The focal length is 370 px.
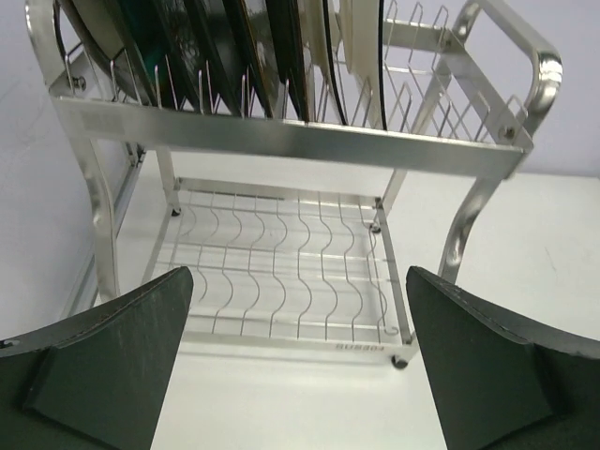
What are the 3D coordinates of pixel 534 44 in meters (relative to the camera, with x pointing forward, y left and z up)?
(0.299, -0.192, 0.153)

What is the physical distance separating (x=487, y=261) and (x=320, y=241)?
0.322 m

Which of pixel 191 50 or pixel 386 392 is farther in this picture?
pixel 386 392

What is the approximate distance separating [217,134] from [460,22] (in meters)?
0.351

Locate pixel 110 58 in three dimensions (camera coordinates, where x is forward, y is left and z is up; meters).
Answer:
(0.247, 0.130, 0.117)

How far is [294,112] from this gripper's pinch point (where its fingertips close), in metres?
0.160

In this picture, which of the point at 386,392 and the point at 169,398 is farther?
the point at 386,392

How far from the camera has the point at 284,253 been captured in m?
0.645

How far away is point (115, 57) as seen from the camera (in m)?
0.246

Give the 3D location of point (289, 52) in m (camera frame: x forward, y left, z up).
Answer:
(0.235, 0.008, 0.114)

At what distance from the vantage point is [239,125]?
253mm

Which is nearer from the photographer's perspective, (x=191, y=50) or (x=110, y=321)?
(x=110, y=321)

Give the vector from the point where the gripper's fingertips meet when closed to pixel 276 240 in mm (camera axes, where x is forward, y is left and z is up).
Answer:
(512, 45, 0)

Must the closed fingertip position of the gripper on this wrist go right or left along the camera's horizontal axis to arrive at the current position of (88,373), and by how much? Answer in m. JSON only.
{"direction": "left", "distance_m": 0.044}

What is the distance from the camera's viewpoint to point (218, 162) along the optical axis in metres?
0.784

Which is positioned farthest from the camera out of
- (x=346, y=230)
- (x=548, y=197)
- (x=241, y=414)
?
(x=548, y=197)

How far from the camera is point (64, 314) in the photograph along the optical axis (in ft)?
1.777

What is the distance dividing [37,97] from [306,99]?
16.98 inches

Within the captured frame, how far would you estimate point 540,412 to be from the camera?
66 mm

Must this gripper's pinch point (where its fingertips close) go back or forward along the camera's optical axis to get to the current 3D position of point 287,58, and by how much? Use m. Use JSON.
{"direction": "forward", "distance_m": 0.088}

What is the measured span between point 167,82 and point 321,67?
109 millimetres

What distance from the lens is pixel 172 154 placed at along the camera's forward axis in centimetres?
78.1

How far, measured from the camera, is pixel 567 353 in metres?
0.061

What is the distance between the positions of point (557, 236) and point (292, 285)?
57.5 cm

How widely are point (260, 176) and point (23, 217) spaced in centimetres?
41.7

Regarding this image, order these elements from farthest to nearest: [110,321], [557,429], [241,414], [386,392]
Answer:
[386,392]
[241,414]
[110,321]
[557,429]

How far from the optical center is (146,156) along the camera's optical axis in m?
0.770
